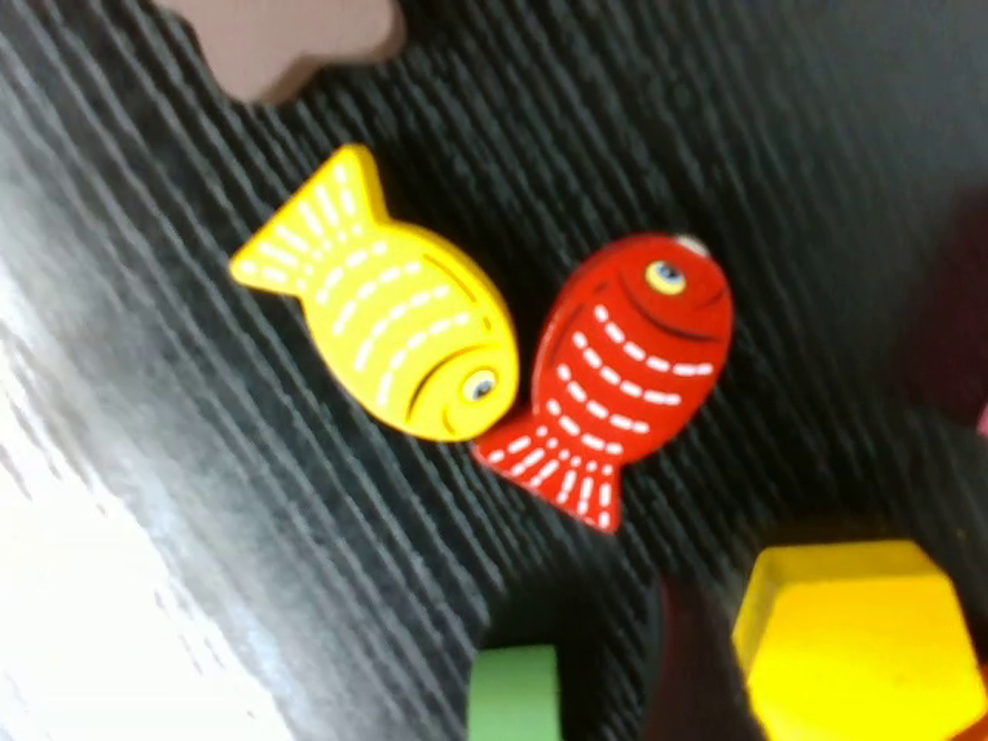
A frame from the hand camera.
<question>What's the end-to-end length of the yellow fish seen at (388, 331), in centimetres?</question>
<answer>4.1</answer>
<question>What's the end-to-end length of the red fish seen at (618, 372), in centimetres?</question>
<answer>4.0</answer>
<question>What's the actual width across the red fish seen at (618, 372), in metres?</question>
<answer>0.023</answer>
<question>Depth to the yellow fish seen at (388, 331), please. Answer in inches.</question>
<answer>4.9</answer>
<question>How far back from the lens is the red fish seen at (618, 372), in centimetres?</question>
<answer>12.6</answer>
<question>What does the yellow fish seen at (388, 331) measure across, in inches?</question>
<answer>0.9</answer>
